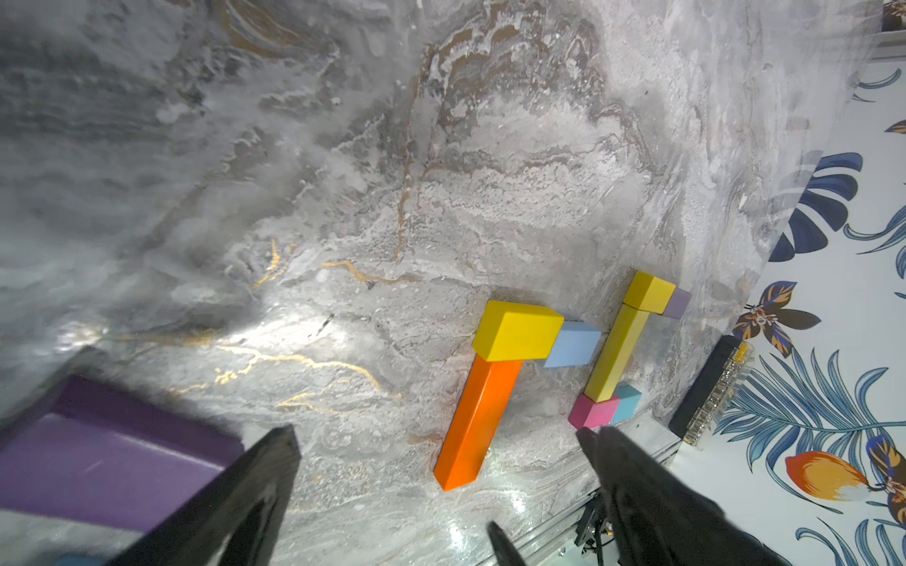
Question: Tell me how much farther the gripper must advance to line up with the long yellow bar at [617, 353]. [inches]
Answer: 6.3 inches

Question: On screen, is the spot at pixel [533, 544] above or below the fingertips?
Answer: below

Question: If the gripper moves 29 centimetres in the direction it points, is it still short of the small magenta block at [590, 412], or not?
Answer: no

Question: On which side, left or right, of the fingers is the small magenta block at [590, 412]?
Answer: right

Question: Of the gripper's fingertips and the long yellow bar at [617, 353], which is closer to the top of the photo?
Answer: the long yellow bar at [617, 353]

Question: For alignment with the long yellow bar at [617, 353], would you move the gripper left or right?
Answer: right

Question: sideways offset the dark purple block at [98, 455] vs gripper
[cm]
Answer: 10.2 centimetres to the left

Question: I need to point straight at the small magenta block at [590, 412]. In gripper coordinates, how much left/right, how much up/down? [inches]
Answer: 5.3 inches to the right, 6.1 inches down

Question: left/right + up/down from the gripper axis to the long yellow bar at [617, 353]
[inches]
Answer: 6.1 inches to the right, 4.1 inches down

